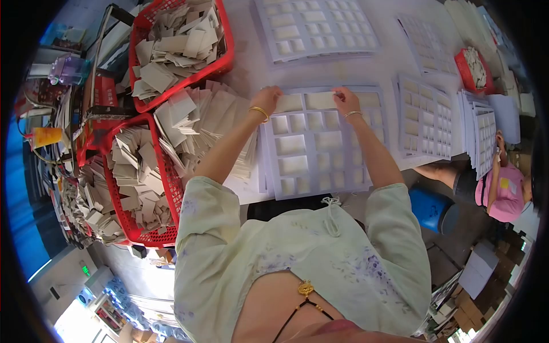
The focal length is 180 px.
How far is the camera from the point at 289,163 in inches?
21.81

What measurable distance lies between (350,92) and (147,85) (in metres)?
0.631

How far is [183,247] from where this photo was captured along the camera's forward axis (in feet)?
0.748

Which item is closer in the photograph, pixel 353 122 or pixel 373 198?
pixel 373 198

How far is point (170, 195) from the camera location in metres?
0.492

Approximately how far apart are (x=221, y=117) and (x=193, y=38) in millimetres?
309

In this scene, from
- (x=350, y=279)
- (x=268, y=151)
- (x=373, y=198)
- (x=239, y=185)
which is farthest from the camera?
(x=239, y=185)

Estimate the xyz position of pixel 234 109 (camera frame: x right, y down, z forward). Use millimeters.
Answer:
(-126, -199, 518)

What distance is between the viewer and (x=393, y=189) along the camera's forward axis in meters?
0.314

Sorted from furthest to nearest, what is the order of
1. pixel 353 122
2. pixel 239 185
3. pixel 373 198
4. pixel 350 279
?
pixel 239 185 > pixel 353 122 > pixel 373 198 > pixel 350 279

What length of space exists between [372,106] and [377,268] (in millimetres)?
519

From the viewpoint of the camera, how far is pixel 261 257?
24.9cm

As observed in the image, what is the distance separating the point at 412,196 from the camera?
1.170 metres

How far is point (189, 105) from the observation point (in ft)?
1.296

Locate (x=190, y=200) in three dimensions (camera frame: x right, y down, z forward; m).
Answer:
(-0.149, 0.049, 0.282)

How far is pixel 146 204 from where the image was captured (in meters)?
0.581

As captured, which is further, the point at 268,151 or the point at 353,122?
the point at 268,151

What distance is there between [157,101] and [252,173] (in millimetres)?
412

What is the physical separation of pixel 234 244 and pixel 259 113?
1.030ft

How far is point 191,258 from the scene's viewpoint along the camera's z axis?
0.213 metres

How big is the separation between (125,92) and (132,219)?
58.4cm

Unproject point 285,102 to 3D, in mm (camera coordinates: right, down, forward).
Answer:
(30, -207, 493)

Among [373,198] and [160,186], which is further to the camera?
[160,186]
